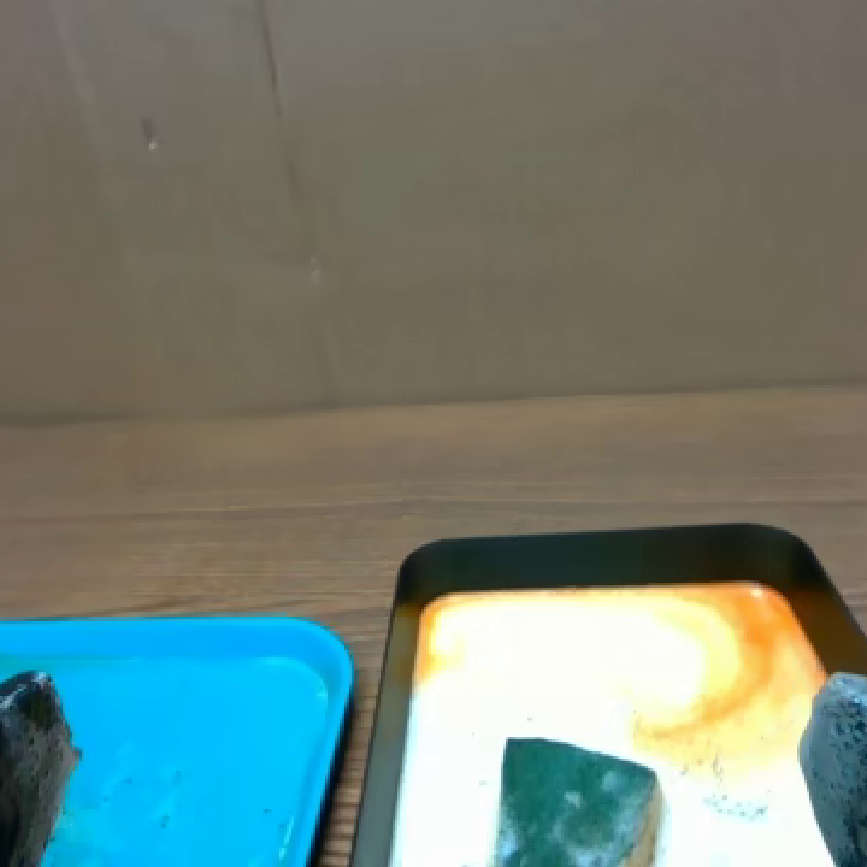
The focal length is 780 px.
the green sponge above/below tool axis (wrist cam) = Down by 14.5cm.
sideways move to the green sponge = Right by 4.7cm.
